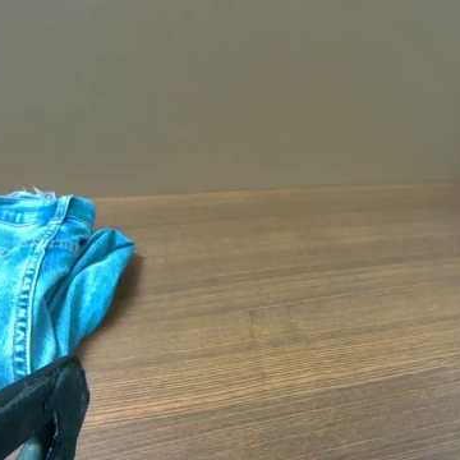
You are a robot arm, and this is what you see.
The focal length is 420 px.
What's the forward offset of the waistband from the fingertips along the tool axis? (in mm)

315 mm

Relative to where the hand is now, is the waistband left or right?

left

